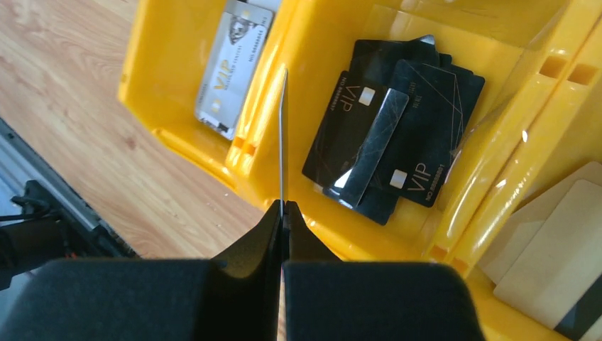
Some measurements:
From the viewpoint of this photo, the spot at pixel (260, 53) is 24cm away.
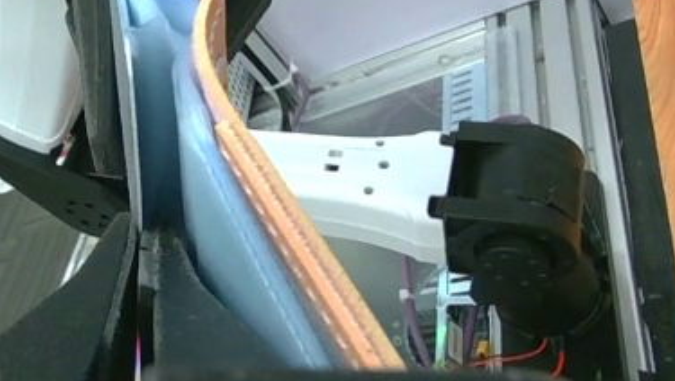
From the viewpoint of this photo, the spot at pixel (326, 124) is 78cm away.
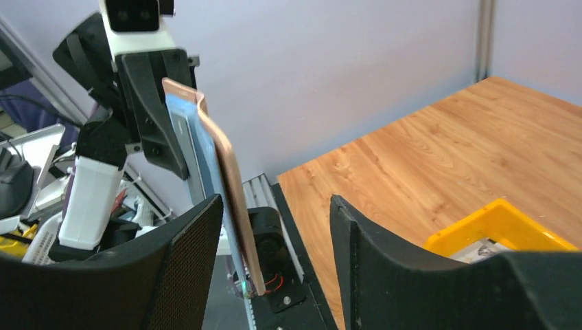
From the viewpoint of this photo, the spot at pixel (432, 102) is 89cm away.
